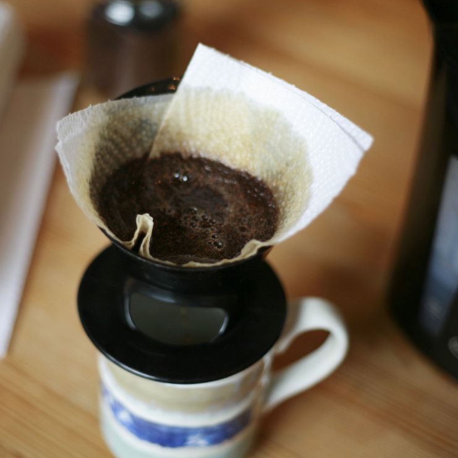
the depth at the black plastic coffee dripper near (179,309)? In centimeters, please. Format: JSON
Answer: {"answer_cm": 58.2}
Which is nearer to the camera, would you say: the white paper towel sheet near (0,227) or the paper towel coffee filter near (224,136)? Format: JSON
Answer: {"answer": "paper towel coffee filter"}
Give an estimate of the distance between the wet coffee grounds near (189,207) and the paper towel coffee filter near (224,136). In centimeters, please. Format: JSON
Answer: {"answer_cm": 4.1}
